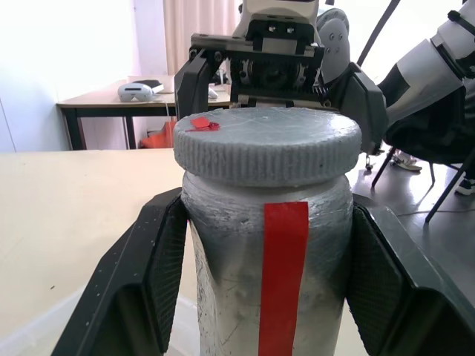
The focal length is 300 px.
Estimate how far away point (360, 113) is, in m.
0.147
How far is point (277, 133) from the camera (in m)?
0.070
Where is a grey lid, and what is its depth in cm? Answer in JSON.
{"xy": [261, 146], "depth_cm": 6.2}
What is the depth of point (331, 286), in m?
0.077
